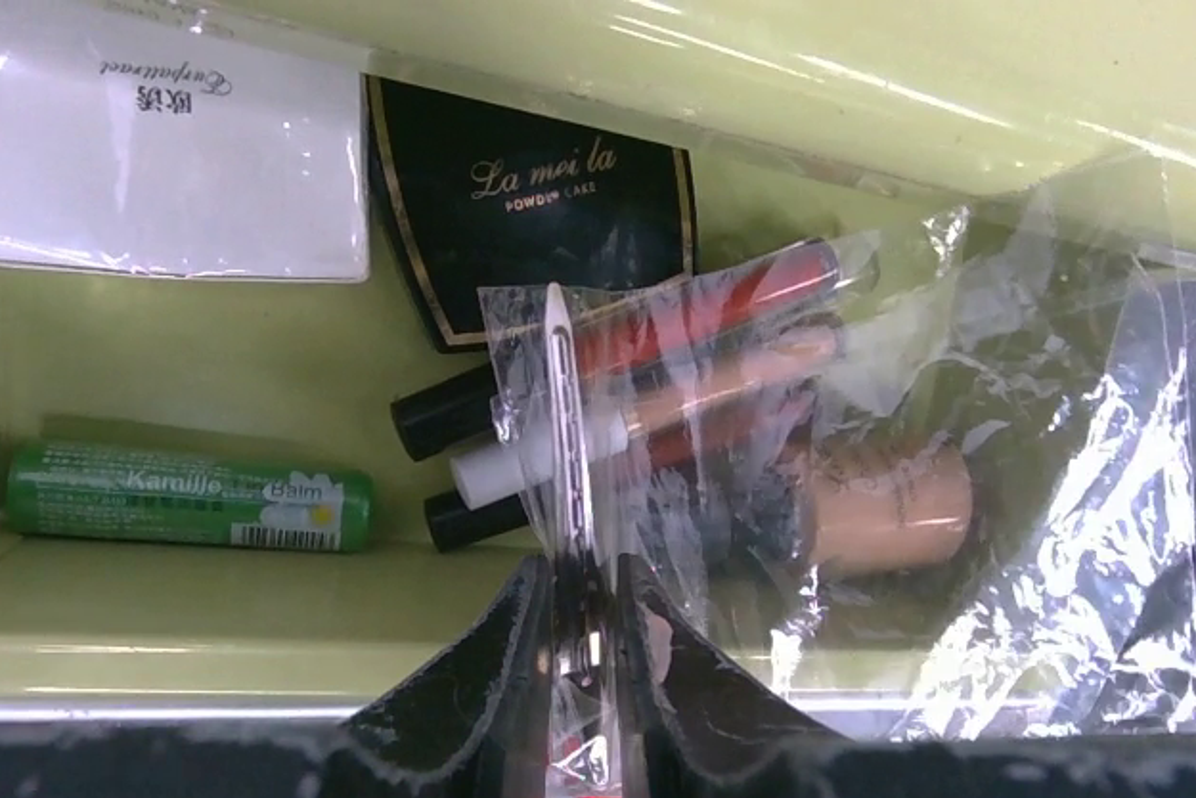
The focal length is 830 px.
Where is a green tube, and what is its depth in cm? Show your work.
Pixel: (87, 488)
Endpoints: (185, 543), (191, 457)
Apparent size = sqrt((191 - 185)^2 + (543 - 457)^2) = 86 px
Physical size ≈ 1.8 cm
Distance from the camera = focal length * physical size / apparent size = 830 * 1.8 / 86 = 17.4 cm
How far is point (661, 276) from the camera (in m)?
0.184
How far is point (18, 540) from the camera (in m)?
0.158
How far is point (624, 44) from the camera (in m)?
0.099
